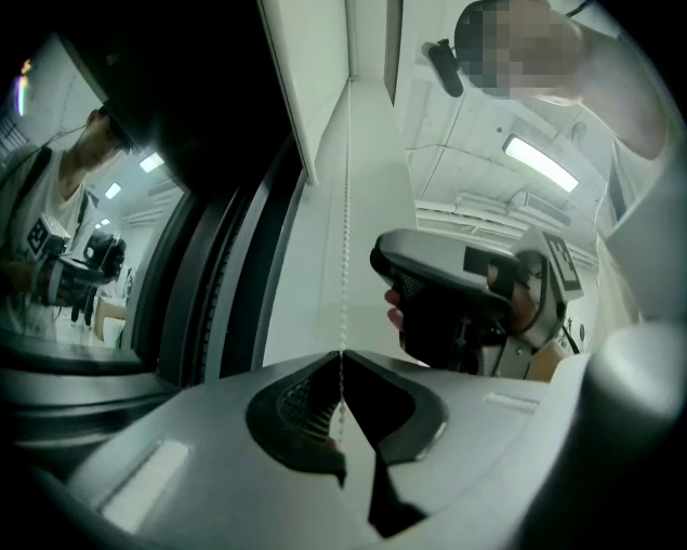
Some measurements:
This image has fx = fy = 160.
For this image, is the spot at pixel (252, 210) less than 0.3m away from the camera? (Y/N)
Y
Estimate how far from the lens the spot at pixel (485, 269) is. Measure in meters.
About 0.084m.
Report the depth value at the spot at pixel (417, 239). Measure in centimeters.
It's about 10.9cm away.
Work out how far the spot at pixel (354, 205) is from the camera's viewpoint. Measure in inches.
That's 11.6in.
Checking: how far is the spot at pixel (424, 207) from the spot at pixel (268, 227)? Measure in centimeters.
Roughly 182.9cm in a straight line.
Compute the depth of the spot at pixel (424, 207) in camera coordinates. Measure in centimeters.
Estimated at 161.3cm.
